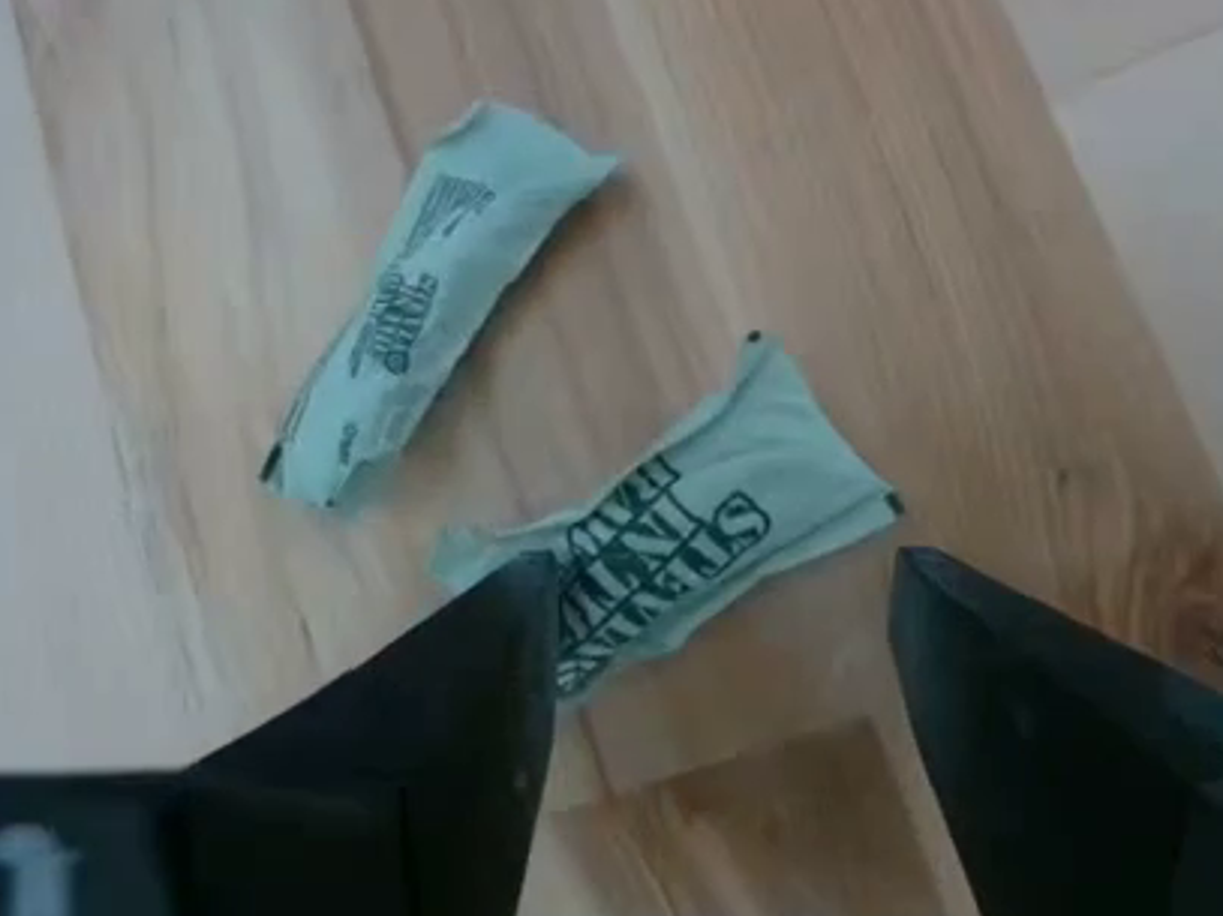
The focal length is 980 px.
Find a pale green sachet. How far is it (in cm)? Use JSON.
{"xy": [503, 175], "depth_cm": 12.4}
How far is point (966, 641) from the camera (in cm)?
8.7
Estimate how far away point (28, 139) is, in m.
0.15
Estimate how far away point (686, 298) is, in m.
0.12
